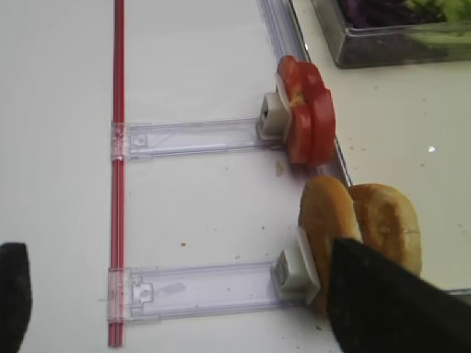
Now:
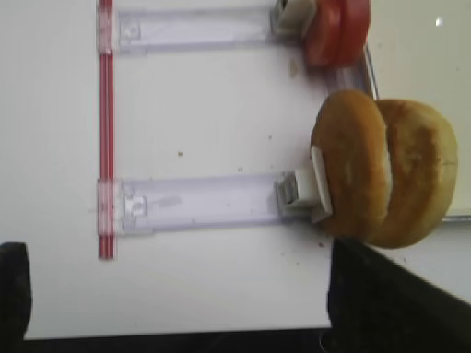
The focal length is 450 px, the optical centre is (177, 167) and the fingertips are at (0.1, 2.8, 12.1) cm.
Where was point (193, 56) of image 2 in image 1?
[192, 160]
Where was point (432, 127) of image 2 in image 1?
[394, 202]
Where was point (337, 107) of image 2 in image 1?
[313, 190]
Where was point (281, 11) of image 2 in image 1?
[264, 120]
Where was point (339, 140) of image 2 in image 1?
[317, 218]
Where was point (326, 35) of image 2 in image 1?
[301, 136]
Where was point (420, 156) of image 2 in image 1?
[388, 228]
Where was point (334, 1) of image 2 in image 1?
[304, 108]
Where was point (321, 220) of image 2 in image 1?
[313, 299]
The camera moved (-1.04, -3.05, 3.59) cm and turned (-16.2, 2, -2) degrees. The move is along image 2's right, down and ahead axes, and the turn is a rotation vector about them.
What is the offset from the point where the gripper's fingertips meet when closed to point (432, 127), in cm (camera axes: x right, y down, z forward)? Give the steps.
In image 1: (394, 202)
Lens distortion: small
With the camera's turn undone = (394, 202) rotated by (16.2, -2, 2) degrees = (379, 81)
Shift in x = 379 - 432 = -53 px
Pixels from centre = 379 - 177 = 202 px
Depth = (focal length · move right - pixels from centre · move ahead) / shift = (450 · (-1.04) - 202 · 3.59) / (-53) = (-468 - 725.18) / (-53) = -1193.18 / (-53) = 22.5 cm
Right of the camera ≈ 12.6 cm
Down from the camera ≈ -2.0 cm
From the fingertips = (right, down, depth) - fingertips = (12.6, -2.0, 22.5) - (0.1, 2.8, 12.1) = (12.5, -4.8, 10.4) cm
Between the fingers? no
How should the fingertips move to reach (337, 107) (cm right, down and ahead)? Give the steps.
In image 1: (313, 190)
Lens distortion: small
With the camera's turn undone = (313, 190) rotated by (16.2, -2, 2) degrees = (300, 66)
Shift in y = 66 - 107 = -41 px
Pixels from centre = 66 - 167 = -101 px
Depth = (focal length · move down - pixels from centre · move ahead) / shift = (450 · (-3.05) - (-101) · 3.59) / (-41) = (-1372.5 - (-362.59)) / (-41) = -1009.91 / (-41) = 24.6 cm
Right of the camera = (x - centre x) · depth / focal length = (337 - 177) · 24.6 / 450 = 8.7 cm
Down from the camera = (y - centre y) · depth / focal length = (107 - 167) · 24.6 / 450 = -3.3 cm
From the fingertips = (right, down, depth) - fingertips = (8.7, -3.3, 24.6) - (0.1, 2.8, 12.1) = (8.6, -6.1, 12.5) cm
Between the fingers? no
